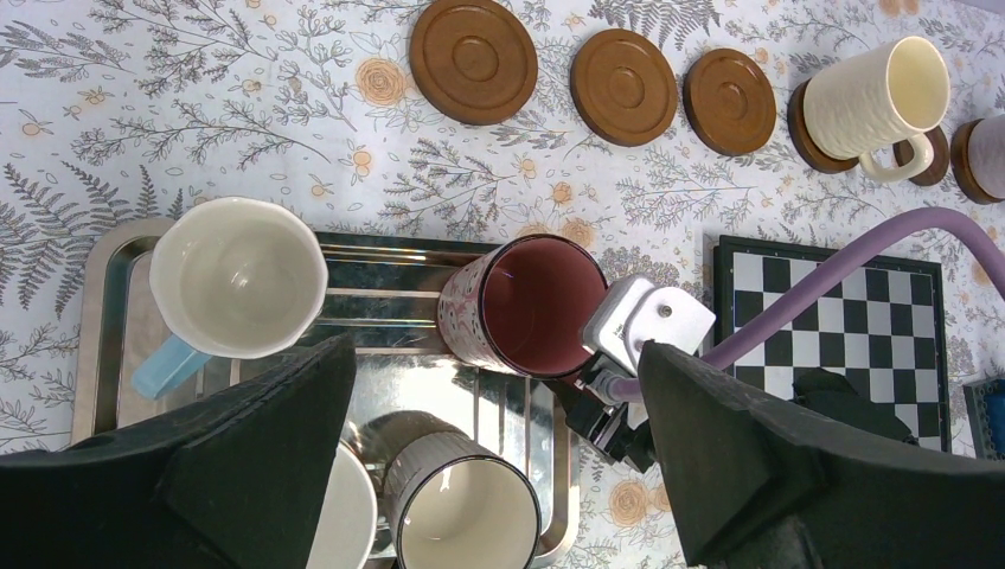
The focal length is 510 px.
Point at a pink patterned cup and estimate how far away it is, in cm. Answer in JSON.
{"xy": [522, 299], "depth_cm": 40.7}
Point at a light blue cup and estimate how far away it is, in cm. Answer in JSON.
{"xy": [238, 272], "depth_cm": 35.1}
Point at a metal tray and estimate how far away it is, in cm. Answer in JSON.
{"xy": [389, 272], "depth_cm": 39.1}
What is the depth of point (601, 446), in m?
0.27
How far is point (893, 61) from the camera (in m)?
0.51
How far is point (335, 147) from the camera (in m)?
0.39
